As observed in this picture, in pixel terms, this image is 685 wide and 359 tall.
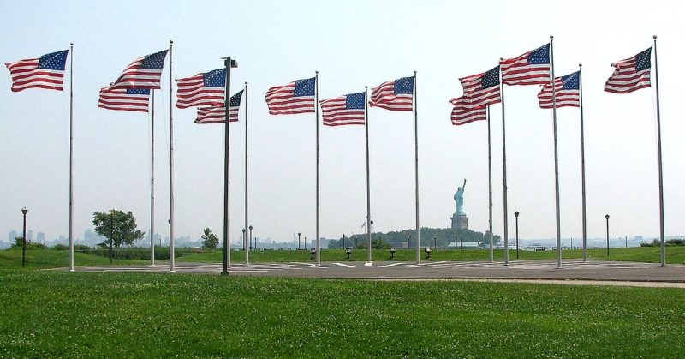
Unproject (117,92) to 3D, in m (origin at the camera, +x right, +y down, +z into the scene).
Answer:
(-9.36, -3.60, 30.83)

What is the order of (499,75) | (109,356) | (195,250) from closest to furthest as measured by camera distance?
(109,356) < (499,75) < (195,250)

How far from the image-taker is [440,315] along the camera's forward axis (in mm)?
14891

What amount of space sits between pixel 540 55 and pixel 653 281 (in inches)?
487

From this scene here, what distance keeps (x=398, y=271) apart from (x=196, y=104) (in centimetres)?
1101

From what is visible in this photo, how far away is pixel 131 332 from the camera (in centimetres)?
1312

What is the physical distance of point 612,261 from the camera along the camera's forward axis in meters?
40.2

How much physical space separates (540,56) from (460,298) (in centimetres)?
1814

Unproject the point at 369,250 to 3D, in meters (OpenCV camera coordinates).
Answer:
(1.50, 3.95, 41.19)

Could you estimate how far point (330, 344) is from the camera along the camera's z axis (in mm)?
12633

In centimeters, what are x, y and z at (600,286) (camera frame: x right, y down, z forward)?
(723, 300, 2075)

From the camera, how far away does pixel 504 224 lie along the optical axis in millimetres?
35844

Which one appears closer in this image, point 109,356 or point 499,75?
point 109,356

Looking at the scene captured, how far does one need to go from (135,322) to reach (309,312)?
342 centimetres

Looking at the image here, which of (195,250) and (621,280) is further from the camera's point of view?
(195,250)

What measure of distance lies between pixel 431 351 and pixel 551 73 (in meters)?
23.8

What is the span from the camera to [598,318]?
1503cm

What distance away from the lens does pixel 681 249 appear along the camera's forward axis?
44969 mm

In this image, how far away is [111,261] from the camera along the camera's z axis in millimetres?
45875

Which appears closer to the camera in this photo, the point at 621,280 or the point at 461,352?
the point at 461,352

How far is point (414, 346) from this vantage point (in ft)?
40.9

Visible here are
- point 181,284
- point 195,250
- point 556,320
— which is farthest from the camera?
point 195,250

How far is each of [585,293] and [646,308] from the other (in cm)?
243
